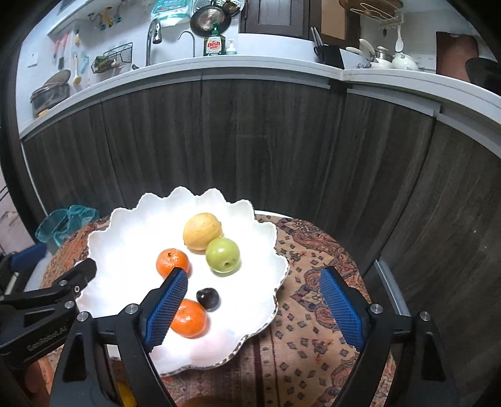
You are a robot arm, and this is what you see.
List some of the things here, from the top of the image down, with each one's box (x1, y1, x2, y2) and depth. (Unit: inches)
white scalloped bowl: [77, 187, 289, 375], 10.0 in
yellow fruit: [183, 213, 223, 250], 10.4 in
green apple: [205, 237, 240, 273], 9.6 in
small black fruit: [196, 288, 220, 311], 8.3 in

